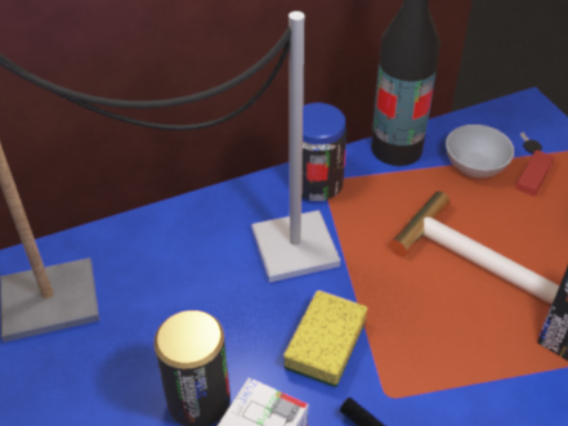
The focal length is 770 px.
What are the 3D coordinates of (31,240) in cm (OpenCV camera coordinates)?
(-26.6, 2.8, 84.8)

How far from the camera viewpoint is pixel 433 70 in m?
0.982

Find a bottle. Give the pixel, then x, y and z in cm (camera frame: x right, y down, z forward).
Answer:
(406, 72), at (15.6, -17.9, 96.9)

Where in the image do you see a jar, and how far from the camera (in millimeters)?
(322, 152), 968 millimeters

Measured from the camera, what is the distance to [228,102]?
4.125 ft

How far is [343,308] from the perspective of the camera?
883 millimetres

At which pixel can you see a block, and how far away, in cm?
(535, 173), 105.4 cm

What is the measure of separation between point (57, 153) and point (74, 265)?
0.977 ft

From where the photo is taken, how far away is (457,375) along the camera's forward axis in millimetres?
853

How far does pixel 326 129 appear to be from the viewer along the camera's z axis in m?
0.962

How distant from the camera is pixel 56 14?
1036 millimetres

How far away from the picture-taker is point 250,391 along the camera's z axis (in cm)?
76.7

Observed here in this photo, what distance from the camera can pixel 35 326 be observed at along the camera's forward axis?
891 millimetres

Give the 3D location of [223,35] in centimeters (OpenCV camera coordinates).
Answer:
(-9.0, -26.7, 116.4)
